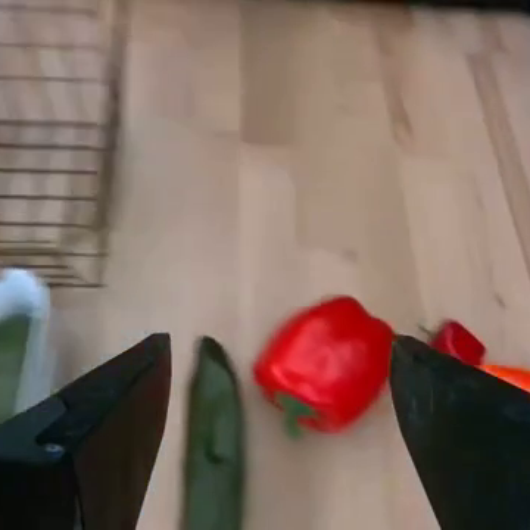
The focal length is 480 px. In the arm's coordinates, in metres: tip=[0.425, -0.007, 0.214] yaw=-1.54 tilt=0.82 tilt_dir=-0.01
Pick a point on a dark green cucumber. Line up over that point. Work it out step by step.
Dark green cucumber: pixel (214, 433)
Where the gripper would land: (245, 450)
Gap right in the image: about -0.019 m
Gap up in the image: about 0.010 m
Image right, in the arm's axes = (cos(yaw), sin(yaw)) = (cos(-1.54), sin(-1.54)) = (0.031, -1.000)
Image up, in the arm's axes = (-sin(yaw), cos(yaw)) = (1.000, 0.031)
Move = gap right * image right + gap up * image up = -0.019 * (0.031, -1.000) + 0.010 * (1.000, 0.031) = (0.009, 0.019) m
New position = tip + move = (0.425, -0.007) + (0.009, 0.019) = (0.434, 0.012) m
Distance to move = sqrt(0.009^2 + 0.019^2) = 0.021 m
Lined up to begin with (within 0.02 m)? 0.021 >= 0.02, so no
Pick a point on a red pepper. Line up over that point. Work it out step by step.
Red pepper: pixel (327, 358)
Where the gripper would land: (245, 450)
Gap right in the image: about 0.045 m
Gap up in the image: about 0.046 m
Image right, in the arm's axes = (cos(yaw), sin(yaw)) = (cos(-1.54), sin(-1.54)) = (0.031, -1.000)
Image up, in the arm's axes = (-sin(yaw), cos(yaw)) = (1.000, 0.031)
Move = gap right * image right + gap up * image up = 0.045 * (0.031, -1.000) + 0.046 * (1.000, 0.031) = (0.047, -0.044) m
New position = tip + move = (0.425, -0.007) + (0.047, -0.044) = (0.472, -0.051) m
Distance to move = sqrt(0.047^2 + (-0.044)^2) = 0.064 m
Lined up to begin with (within 0.02 m)? 0.064 >= 0.02, so no
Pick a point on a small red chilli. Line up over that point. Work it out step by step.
Small red chilli: pixel (457, 342)
Where the gripper would land: (245, 450)
Gap right in the image: about 0.147 m
Gap up in the image: about 0.072 m
Image right, in the arm's axes = (cos(yaw), sin(yaw)) = (cos(-1.54), sin(-1.54)) = (0.031, -1.000)
Image up, in the arm's axes = (-sin(yaw), cos(yaw)) = (1.000, 0.031)
Move = gap right * image right + gap up * image up = 0.147 * (0.031, -1.000) + 0.072 * (1.000, 0.031) = (0.077, -0.145) m
New position = tip + move = (0.425, -0.007) + (0.077, -0.145) = (0.502, -0.152) m
Distance to move = sqrt(0.077^2 + (-0.145)^2) = 0.164 m
Lined up to begin with (within 0.02 m)? 0.164 >= 0.02, so no
